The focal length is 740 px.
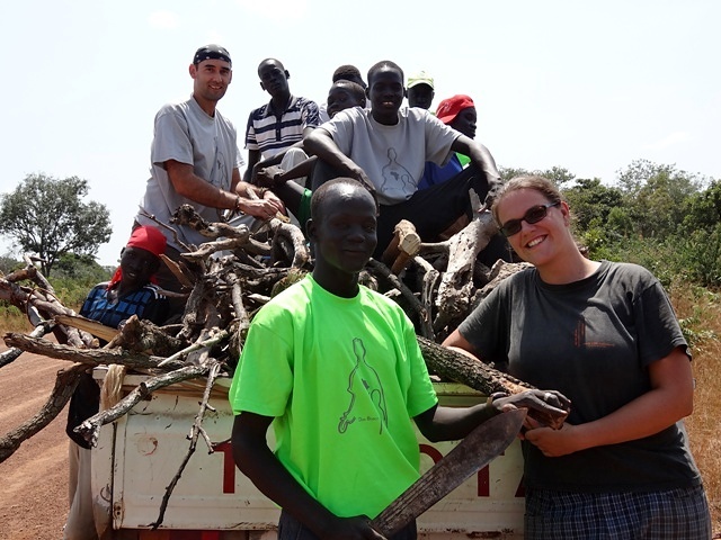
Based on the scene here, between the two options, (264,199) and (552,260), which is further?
(264,199)

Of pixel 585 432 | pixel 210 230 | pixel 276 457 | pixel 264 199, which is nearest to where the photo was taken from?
pixel 276 457

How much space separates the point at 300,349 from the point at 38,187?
40.1 meters

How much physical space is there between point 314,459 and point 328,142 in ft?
7.00

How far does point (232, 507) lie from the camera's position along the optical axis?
2.15 metres

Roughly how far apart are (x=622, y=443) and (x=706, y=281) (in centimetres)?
1235

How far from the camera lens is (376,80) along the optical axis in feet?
12.5

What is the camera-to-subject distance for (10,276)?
3.21 m

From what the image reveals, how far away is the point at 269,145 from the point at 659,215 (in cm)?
2346

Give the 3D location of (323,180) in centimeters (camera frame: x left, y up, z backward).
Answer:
(17, 42, -353)

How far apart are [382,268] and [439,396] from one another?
2.79 ft

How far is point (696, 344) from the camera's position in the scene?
896cm

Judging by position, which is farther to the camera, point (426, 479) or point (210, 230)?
point (210, 230)

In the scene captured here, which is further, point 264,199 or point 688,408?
point 264,199

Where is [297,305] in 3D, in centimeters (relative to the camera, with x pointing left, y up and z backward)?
(14, -8, -164)

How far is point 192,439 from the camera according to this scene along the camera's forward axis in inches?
72.6

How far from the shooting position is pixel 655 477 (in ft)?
6.77

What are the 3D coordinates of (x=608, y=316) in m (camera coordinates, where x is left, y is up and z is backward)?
(-0.71, -0.13, -2.11)

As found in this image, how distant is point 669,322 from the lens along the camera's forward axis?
2.06 m

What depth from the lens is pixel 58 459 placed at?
6480 mm

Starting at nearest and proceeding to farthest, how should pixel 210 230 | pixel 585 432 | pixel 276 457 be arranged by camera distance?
pixel 276 457 → pixel 585 432 → pixel 210 230

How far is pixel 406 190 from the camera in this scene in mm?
3650

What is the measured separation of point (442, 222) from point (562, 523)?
1750mm
